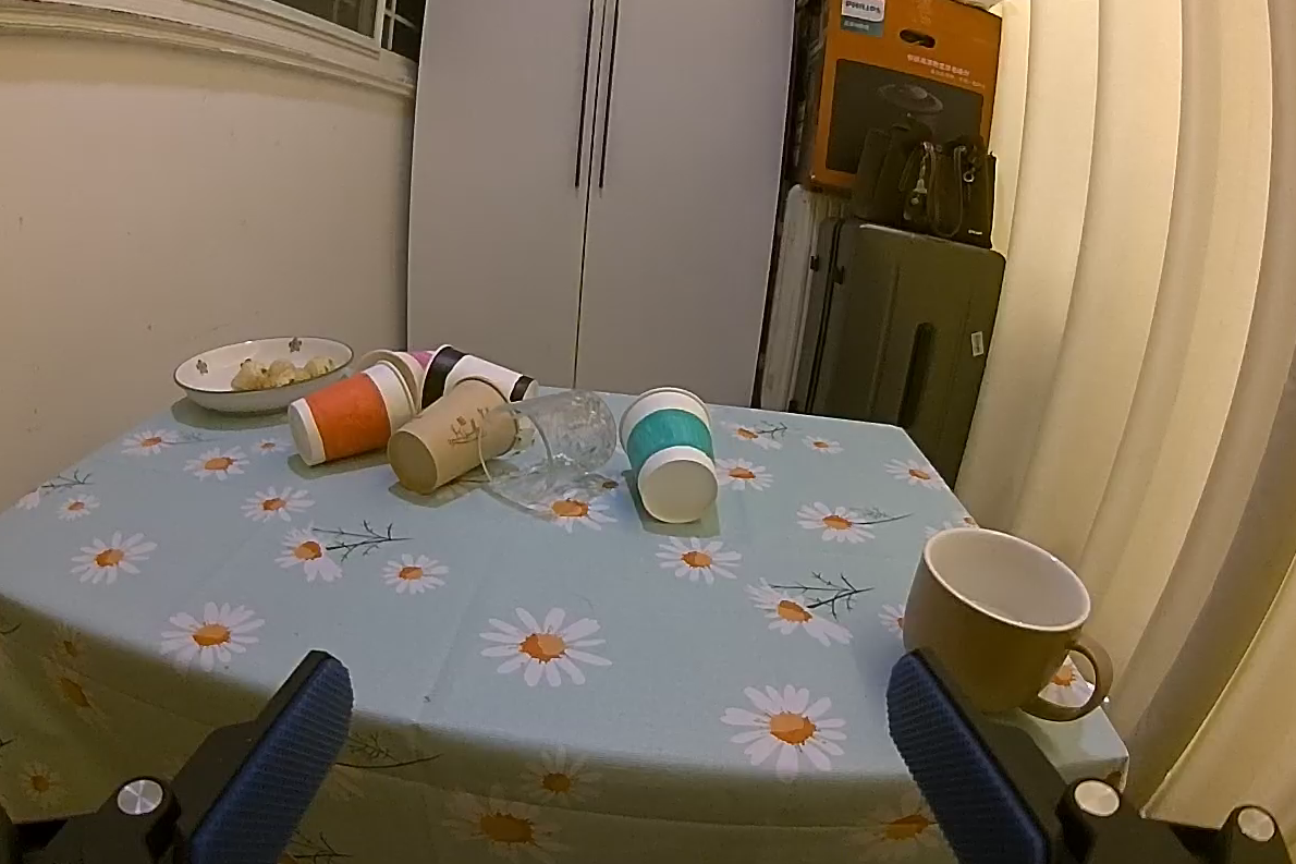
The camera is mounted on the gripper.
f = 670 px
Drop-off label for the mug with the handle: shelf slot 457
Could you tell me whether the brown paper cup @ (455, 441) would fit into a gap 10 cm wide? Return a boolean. true
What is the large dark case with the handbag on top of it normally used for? Packing belongings for travel
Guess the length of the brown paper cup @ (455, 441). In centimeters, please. 10.3 cm
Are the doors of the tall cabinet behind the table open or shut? Shut
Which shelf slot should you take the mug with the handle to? The mug should go to shelf slot 457.
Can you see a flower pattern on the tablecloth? Yes, the tablecloth has a daisy pattern.
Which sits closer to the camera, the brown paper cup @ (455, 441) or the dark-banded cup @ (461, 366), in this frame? the brown paper cup
